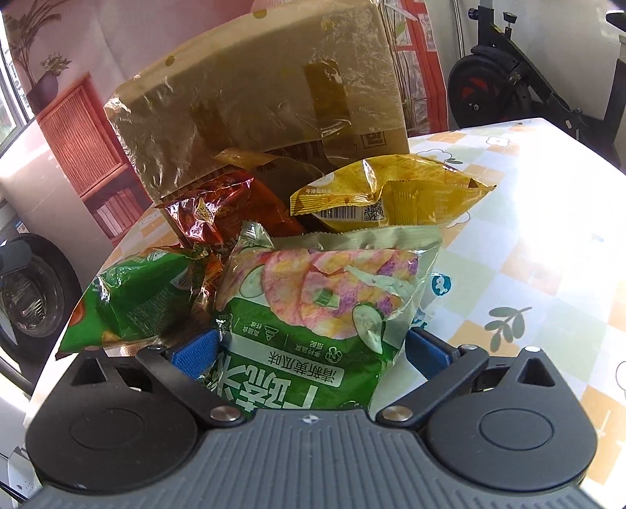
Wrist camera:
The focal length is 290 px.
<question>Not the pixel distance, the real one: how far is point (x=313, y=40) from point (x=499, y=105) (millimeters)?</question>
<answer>Somewhere around 1097 millimeters.</answer>
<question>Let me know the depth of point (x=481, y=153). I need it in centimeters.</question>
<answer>Roughly 34.3 centimeters.</answer>
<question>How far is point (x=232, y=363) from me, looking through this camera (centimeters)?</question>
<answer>That's 11.4 centimeters.</answer>
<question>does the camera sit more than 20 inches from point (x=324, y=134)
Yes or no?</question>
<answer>No</answer>
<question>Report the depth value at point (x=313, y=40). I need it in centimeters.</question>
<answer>Point (x=313, y=40) sits about 18.1 centimeters away.</answer>
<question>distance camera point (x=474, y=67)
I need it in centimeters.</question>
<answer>It's roughly 85.5 centimeters from the lens.</answer>
